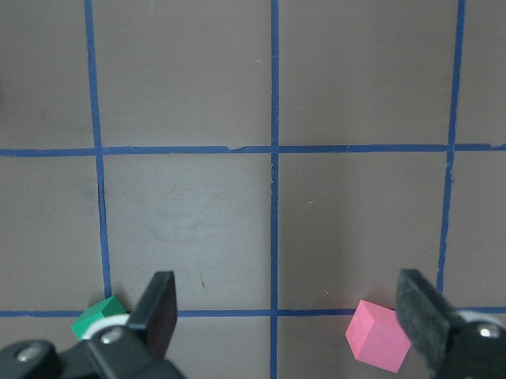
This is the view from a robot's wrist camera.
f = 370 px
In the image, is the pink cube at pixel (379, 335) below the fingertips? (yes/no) Yes.
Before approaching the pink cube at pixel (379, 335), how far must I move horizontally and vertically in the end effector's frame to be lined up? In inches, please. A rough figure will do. You'd move 5 inches right and 8 inches down.
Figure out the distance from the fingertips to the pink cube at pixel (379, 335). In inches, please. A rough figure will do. Roughly 15 inches.
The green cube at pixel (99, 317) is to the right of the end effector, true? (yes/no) No
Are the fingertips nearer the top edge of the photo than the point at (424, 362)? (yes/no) Yes.
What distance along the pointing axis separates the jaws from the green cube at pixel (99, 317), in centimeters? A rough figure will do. The green cube at pixel (99, 317): 28 centimeters.
